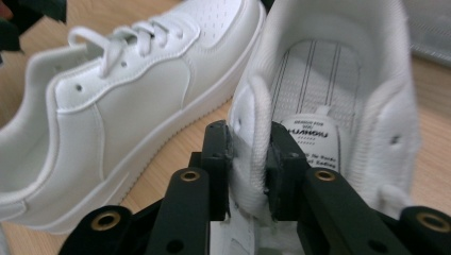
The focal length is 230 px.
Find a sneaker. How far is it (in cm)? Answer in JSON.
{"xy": [119, 88], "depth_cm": 14.9}
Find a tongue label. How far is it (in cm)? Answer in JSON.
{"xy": [318, 135], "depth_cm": 13.0}
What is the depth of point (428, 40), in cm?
18.7
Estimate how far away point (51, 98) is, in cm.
13.2
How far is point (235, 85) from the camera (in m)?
0.214
